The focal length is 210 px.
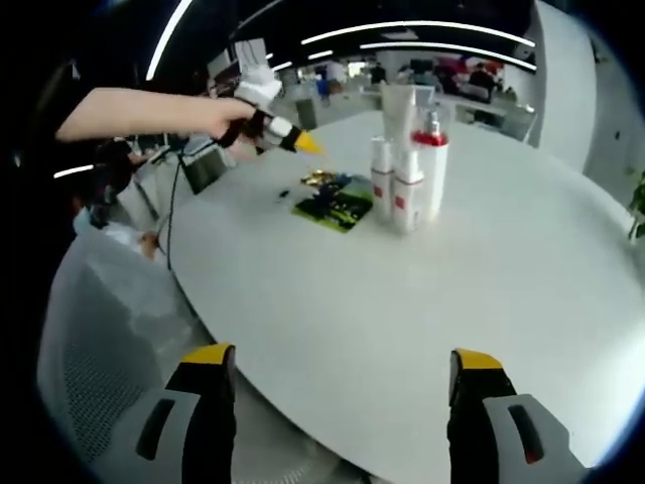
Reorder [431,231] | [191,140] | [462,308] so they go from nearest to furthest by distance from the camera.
[462,308]
[431,231]
[191,140]

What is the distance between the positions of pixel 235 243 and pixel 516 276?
1.351 feet

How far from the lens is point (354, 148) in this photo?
535 millimetres

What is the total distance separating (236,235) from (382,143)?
0.27 meters

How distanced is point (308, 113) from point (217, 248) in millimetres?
3329

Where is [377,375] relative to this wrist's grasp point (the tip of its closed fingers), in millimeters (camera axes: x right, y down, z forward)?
(25, 52, 33)

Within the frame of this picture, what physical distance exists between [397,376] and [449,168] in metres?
0.43

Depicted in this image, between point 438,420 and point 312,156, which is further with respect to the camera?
point 312,156

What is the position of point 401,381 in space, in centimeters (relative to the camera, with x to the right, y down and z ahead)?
(5.7, 11.2, 15.3)

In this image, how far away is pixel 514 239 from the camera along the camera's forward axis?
237mm

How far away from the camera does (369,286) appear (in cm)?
22.8

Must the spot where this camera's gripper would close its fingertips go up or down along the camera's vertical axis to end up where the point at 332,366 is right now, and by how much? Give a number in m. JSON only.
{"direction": "down", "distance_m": 0.048}

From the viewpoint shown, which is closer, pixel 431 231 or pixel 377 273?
pixel 377 273

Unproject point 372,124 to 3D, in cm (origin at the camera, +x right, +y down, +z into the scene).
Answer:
(14.9, -51.2, 74.0)

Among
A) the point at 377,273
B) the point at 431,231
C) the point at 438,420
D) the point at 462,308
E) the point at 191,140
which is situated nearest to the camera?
the point at 438,420

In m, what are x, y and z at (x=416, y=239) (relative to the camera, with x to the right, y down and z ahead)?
(0.107, -0.016, 0.267)

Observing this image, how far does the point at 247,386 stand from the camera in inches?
6.97

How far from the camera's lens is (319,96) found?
2437 millimetres

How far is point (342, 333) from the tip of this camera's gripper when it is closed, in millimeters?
72

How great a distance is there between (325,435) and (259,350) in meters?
0.11

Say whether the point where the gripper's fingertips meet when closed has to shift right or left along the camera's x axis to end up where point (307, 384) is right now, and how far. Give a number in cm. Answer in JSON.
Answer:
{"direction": "left", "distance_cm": 3.6}

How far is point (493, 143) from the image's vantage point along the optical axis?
1.769 ft

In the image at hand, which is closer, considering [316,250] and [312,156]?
[316,250]

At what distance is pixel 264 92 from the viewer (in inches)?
9.99

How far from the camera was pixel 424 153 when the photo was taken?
213mm

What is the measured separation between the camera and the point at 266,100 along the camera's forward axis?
0.26 metres

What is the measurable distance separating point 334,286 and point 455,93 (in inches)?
144.67
